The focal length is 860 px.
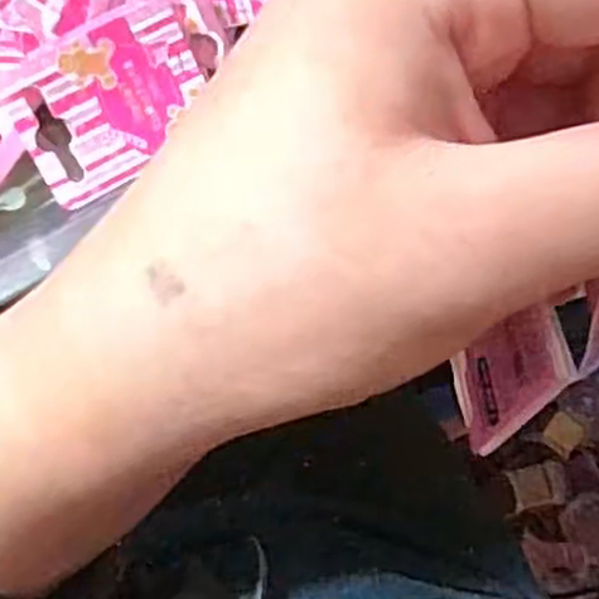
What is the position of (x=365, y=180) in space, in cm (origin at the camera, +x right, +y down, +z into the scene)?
(0.9, -1.6, 12.1)

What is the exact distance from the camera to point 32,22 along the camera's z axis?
26.2cm

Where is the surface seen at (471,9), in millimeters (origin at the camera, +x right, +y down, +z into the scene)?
(24, -41, 126)

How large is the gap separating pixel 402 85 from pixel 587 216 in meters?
0.032

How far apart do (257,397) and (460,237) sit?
39mm

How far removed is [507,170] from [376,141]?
0.061 feet

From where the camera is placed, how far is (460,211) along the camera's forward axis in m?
0.121

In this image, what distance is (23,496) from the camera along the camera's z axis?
148 mm

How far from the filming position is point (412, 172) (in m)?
0.121

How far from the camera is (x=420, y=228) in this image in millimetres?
121

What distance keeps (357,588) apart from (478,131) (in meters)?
0.289

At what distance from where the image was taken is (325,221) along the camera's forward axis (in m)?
0.122

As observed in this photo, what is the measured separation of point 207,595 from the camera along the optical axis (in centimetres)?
33.8

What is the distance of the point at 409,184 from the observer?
0.121 meters

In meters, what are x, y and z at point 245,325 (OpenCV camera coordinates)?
(-0.008, 0.004, 0.126)

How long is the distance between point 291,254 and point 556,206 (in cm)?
3.8

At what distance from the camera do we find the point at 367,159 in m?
0.122

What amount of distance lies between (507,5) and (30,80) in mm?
172
